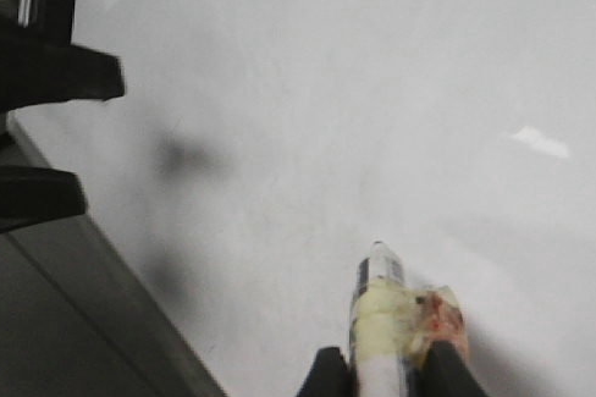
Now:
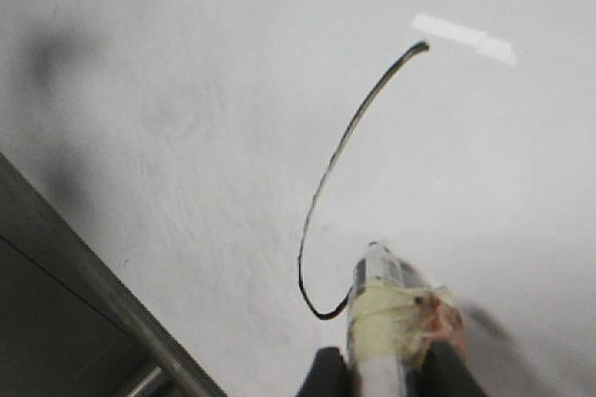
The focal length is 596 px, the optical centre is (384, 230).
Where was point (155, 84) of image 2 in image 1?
[262, 199]
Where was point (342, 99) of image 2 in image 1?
[429, 229]
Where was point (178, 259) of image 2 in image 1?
[263, 350]
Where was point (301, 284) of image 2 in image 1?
hidden
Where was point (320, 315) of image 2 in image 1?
out of view
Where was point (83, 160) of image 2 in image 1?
[185, 254]
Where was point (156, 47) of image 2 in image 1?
[268, 169]
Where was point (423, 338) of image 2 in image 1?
moved
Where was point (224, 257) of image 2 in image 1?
[307, 352]
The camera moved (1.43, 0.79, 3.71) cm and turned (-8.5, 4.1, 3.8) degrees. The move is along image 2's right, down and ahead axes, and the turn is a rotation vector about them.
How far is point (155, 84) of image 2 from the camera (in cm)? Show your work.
Match in image 1: (262, 199)
Lens distortion: small
With the camera's turn undone = (262, 199) rotated by (8.5, -4.1, -3.8) degrees = (209, 118)
Shift in x = 209 − 155 = 54 px
Pixels from centre = 209 − 384 = -175 px
Depth = (focal length × move right − pixels from centre × move ahead) / shift = (596 × 1.43 − (-175) × 3.71) / 54 = (852.28 − (-649.25)) / 54 = 1501.53 / 54 = 27.8 cm
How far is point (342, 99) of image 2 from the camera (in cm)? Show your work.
Match in image 1: (429, 229)
Lens distortion: small
With the camera's turn undone = (429, 229) rotated by (8.5, -4.1, -3.8) degrees = (383, 138)
Shift in x = 383 − 342 = 41 px
Pixels from centre = 383 − 384 = -1 px
Depth = (focal length × move right − pixels from centre × move ahead) / shift = (596 × 1.43 − (-1) × 3.71) / 41 = (852.28 − (-3.71)) / 41 = 855.99 / 41 = 20.9 cm
